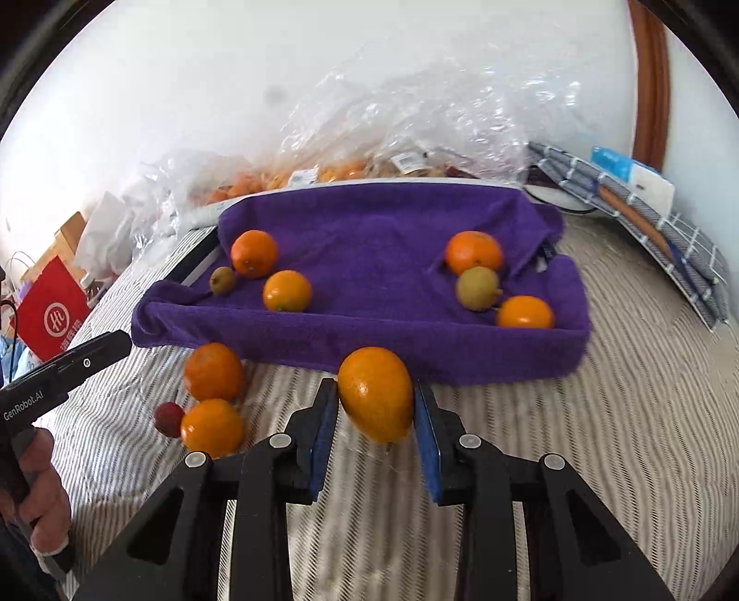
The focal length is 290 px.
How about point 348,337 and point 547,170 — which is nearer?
point 348,337

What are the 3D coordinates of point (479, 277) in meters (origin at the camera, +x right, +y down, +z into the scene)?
(0.064, -0.023, 0.166)

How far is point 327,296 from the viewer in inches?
8.33

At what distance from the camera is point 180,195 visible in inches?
12.58

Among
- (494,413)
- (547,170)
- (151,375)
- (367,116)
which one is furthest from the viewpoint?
(367,116)

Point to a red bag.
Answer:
[53,315]

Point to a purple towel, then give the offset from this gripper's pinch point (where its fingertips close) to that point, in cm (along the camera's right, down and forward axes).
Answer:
(379,241), offset (0.3, -10.3, 12.5)

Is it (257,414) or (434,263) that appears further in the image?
(434,263)

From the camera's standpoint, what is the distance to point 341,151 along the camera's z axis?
0.38 metres

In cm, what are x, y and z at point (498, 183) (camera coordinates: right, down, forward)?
(13.8, -14.7, 27.4)

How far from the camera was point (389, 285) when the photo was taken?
211mm

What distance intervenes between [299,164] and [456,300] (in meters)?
0.36

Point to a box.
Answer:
(647, 194)

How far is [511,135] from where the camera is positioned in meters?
0.26

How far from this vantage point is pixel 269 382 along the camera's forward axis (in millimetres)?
166

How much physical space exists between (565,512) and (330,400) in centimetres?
8.7

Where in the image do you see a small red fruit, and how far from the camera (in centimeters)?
[167, 419], 13.2 centimeters

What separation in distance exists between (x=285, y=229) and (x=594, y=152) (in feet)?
1.63

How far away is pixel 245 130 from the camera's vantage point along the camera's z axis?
0.40 metres

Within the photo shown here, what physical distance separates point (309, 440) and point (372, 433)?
0.123 ft

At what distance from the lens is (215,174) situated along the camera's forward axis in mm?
369
